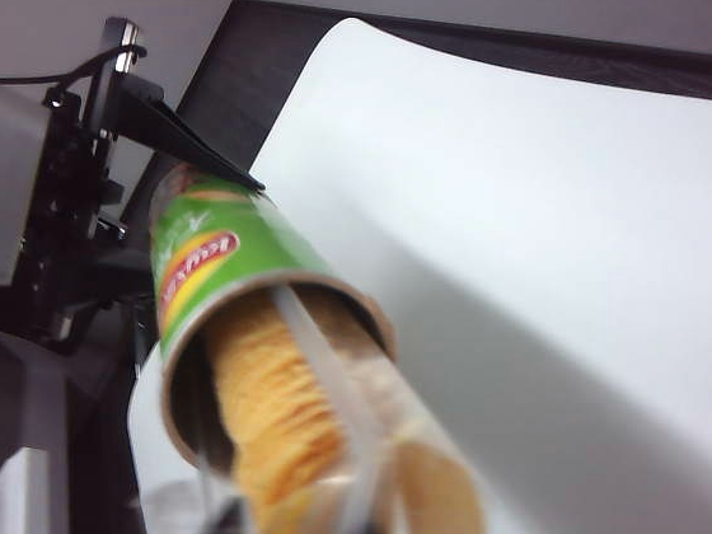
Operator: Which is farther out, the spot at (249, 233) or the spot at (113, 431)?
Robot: The spot at (113, 431)
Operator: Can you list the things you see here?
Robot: A green canister with stacked chips in it, a black robotic gripper, a cable, and a big white sheet on a dark surface.
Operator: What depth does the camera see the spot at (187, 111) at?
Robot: About 356.1 cm
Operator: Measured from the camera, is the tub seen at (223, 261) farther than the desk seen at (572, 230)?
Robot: No
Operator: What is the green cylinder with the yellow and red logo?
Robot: It's a cardboard canister of Lay's chips.
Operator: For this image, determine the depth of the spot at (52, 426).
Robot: About 243.0 cm
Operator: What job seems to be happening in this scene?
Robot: Handling an open chip canister, perhaps taking chips out
